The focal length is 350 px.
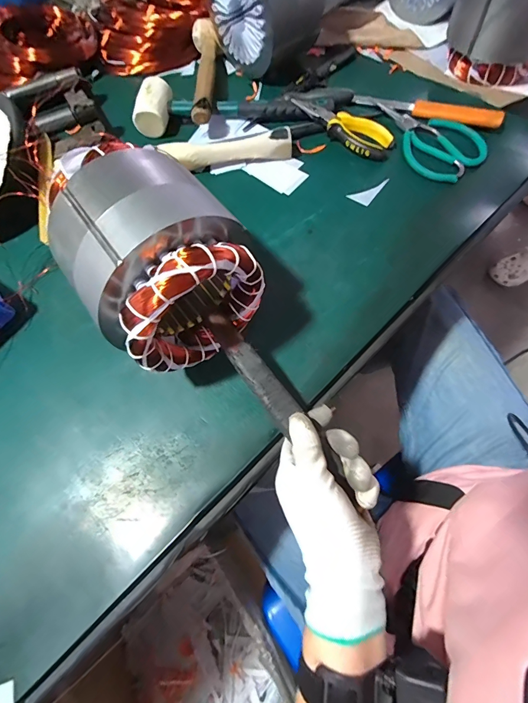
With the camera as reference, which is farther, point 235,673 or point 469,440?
point 235,673

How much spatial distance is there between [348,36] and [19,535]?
0.860m

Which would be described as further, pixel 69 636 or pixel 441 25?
pixel 441 25

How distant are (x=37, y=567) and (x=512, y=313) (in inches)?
56.44

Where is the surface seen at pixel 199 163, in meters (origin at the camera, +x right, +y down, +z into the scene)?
(-0.088, -0.257, 0.482)

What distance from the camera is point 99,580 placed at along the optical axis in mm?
309

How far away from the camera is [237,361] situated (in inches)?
13.08

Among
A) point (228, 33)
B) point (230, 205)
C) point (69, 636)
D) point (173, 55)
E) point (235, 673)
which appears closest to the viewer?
point (69, 636)

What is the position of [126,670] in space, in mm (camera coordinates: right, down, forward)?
(-292, 675, 745)

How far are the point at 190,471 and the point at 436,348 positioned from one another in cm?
43.1

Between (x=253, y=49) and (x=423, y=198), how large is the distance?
35.1 cm

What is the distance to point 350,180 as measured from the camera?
1.552 feet

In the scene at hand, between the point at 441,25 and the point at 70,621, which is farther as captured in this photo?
the point at 441,25

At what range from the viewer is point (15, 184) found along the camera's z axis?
0.442m

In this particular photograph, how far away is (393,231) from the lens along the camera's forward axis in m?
0.442

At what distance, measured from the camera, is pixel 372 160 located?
0.483 m

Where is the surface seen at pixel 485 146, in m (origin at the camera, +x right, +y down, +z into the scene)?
(0.301, -0.278, 0.477)

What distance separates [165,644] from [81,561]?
633 millimetres

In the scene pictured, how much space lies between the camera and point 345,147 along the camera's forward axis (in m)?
0.489

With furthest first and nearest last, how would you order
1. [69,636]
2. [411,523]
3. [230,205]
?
[230,205], [411,523], [69,636]

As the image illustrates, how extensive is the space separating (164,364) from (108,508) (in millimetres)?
145

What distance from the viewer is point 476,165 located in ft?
1.533

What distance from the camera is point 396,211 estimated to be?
17.82 inches
